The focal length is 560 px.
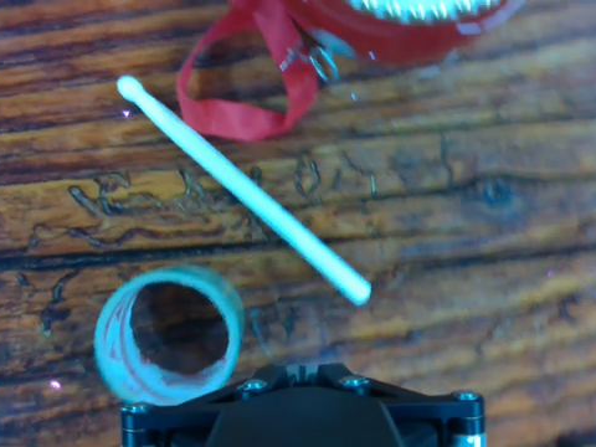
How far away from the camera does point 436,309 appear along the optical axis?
1.353 ft

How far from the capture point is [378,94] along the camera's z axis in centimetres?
41.0

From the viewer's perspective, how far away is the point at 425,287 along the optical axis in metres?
0.412

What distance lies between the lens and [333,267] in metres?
0.402

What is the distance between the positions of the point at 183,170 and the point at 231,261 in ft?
0.243

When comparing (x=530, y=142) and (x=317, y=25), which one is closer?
(x=317, y=25)

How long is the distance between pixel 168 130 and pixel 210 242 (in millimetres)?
84

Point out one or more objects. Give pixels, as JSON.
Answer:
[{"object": "small red barrel drum", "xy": [426, 18]}]

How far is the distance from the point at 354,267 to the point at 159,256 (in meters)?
0.142

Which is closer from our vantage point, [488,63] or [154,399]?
[154,399]

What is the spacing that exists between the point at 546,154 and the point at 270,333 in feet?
0.797

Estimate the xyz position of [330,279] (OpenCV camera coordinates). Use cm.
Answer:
(2.4, 4.1, 40.8)

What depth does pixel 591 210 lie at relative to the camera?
416 millimetres

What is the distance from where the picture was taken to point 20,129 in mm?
401

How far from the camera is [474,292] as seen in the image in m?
0.413

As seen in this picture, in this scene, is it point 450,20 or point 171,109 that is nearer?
point 450,20

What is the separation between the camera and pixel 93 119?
15.86 inches

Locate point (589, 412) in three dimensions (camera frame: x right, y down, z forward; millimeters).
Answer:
(218, 142, 416)
